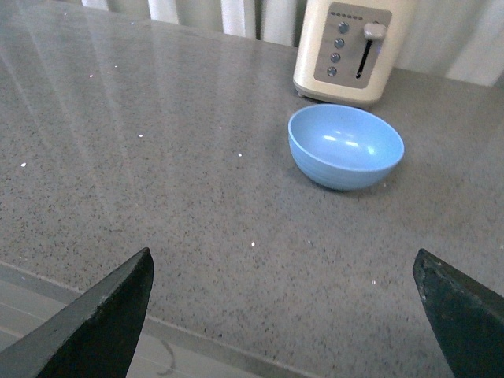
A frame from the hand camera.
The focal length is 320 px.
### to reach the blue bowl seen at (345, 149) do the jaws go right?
yes

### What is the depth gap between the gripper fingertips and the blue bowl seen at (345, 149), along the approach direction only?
about 12.3 in

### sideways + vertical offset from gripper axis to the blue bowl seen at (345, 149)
right 4.5 in and down 3.4 in

